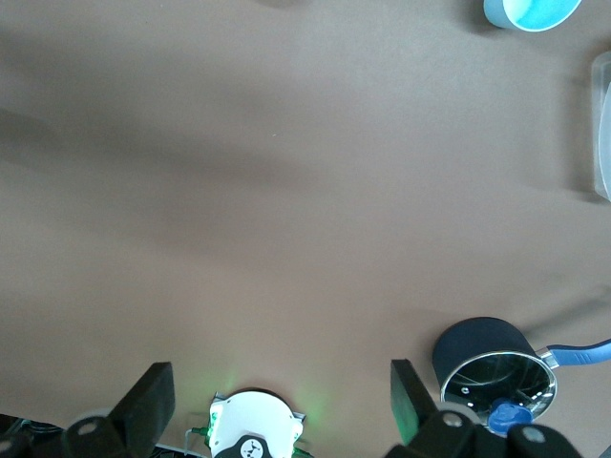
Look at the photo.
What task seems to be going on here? A robot gripper seems to be moving near kitchenware on a plain surface, perhaps to pick something up.
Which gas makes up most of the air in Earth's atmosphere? Nitrogen
how far away is the pot seen at 492,372 from the spot at 483,402 2.1 inches
Tell me the distance from the viewpoint to the spot at 429,253. 22.9 inches
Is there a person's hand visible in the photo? No, there isn't
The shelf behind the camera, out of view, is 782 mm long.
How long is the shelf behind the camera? 782 mm
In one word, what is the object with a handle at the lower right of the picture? Pot
quick q: the spot at 290,85 farther from cam than the pot seen at 492,372? No
